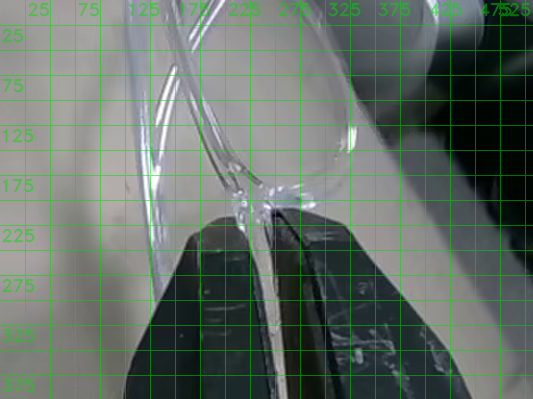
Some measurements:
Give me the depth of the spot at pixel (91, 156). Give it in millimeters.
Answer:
roughly 149 millimeters
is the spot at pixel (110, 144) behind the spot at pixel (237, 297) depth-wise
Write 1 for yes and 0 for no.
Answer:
1
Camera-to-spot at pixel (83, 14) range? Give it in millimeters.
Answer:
roughly 163 millimeters
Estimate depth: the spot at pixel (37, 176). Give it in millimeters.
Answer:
roughly 144 millimeters
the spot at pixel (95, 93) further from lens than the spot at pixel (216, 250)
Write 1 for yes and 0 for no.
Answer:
1
